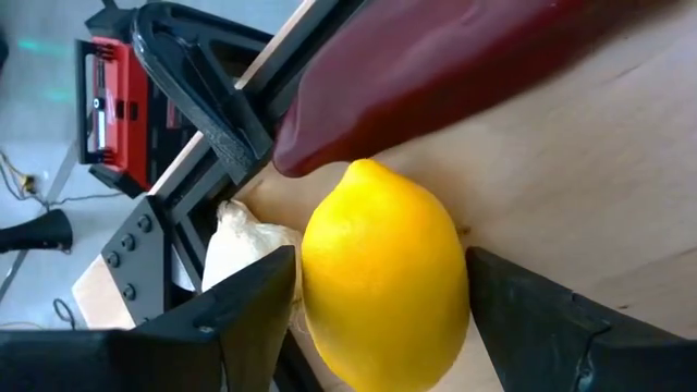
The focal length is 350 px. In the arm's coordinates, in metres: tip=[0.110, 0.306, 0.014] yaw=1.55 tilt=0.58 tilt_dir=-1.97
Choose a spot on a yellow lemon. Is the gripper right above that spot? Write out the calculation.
Yellow lemon: pixel (375, 245)
Going straight down, the gripper lands at: (384, 261)
Offset right in the picture ≈ 0.005 m, after correcting for the viewing angle (in raw pixels, the point is left of the landing spot)
Offset up in the picture ≈ 0.009 m
Picture right, in the arm's axes = (cos(yaw), sin(yaw)) = (cos(1.55), sin(1.55)) = (0.021, 1.000)
Picture up, in the arm's axes = (-sin(yaw), cos(yaw)) = (-1.000, 0.021)
Move = offset right × picture right + offset up × picture up = 0.005 × (0.021, 1.000) + 0.009 × (-1.000, 0.021) = (-0.009, 0.005) m
Target = tip + move = (0.110, 0.306) + (-0.009, 0.005) = (0.101, 0.311) m
Length of the move = √((-0.009)² + 0.005²) = 0.010 m
Lined up (within 0.02 m)? 0.010 < 0.02, so yes
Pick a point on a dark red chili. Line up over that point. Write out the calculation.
Dark red chili: pixel (437, 65)
Going straight down, the gripper lands at: (384, 261)
Offset right in the picture ≈ 0.018 m
Offset up in the picture ≈ 0.053 m
Picture right, in the arm's axes = (cos(yaw), sin(yaw)) = (cos(1.55), sin(1.55)) = (0.021, 1.000)
Picture up, in the arm's axes = (-sin(yaw), cos(yaw)) = (-1.000, 0.021)
Move = offset right × picture right + offset up × picture up = 0.018 × (0.021, 1.000) + 0.053 × (-1.000, 0.021) = (-0.053, 0.019) m
Target = tip + move = (0.110, 0.306) + (-0.053, 0.019) = (0.057, 0.325) m
Length of the move = √((-0.053)² + 0.019²) = 0.056 m
Already lined up (within 0.02 m)? 0.056 ≥ 0.02, so no
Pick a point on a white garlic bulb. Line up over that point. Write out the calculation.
White garlic bulb: pixel (245, 245)
Going straight down, the gripper lands at: (384, 261)
Offset right in the picture ≈ -0.047 m
Offset up in the picture ≈ 0.001 m
Picture right, in the arm's axes = (cos(yaw), sin(yaw)) = (cos(1.55), sin(1.55)) = (0.021, 1.000)
Picture up, in the arm's axes = (-sin(yaw), cos(yaw)) = (-1.000, 0.021)
Move = offset right × picture right + offset up × picture up = -0.047 × (0.021, 1.000) + 0.001 × (-1.000, 0.021) = (-0.002, -0.047) m
Target = tip + move = (0.110, 0.306) + (-0.002, -0.047) = (0.108, 0.259) m
Length of the move = √((-0.002)² + (-0.047)²) = 0.047 m
Already lined up (within 0.02 m)? 0.047 ≥ 0.02, so no
